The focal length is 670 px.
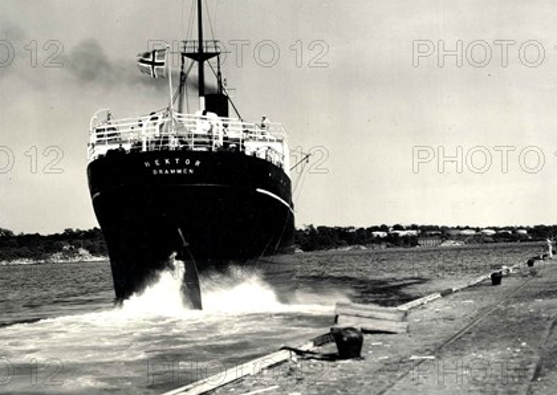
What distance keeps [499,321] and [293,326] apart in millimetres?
7144

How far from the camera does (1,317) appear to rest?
101 feet

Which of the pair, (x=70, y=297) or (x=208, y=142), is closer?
(x=208, y=142)

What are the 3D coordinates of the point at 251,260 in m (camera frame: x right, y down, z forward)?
(-1.09, 2.54, 26.94)

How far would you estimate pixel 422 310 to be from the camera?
2045cm

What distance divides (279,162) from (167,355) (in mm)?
16185

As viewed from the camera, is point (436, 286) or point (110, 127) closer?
point (110, 127)

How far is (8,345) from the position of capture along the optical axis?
1984cm

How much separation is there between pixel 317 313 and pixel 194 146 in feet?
26.2

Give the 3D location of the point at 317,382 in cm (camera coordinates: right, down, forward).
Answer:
(57, 270, 975)

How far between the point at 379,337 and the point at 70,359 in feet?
24.8

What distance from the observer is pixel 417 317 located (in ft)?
61.0

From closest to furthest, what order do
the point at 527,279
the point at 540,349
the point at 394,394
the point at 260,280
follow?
the point at 394,394
the point at 540,349
the point at 260,280
the point at 527,279

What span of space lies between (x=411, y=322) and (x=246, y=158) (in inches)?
410

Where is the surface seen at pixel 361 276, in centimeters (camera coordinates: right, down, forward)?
(769, 733, 6220)

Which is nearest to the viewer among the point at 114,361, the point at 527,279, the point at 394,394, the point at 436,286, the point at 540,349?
the point at 394,394

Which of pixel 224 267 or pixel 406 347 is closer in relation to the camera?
pixel 406 347

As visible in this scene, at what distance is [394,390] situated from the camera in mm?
8905

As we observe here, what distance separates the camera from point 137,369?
14611mm

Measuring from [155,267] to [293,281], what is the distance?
10998 mm

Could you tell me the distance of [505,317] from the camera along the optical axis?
17.3 m

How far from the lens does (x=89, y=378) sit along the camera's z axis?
13.7 m

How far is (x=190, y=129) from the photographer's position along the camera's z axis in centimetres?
2788
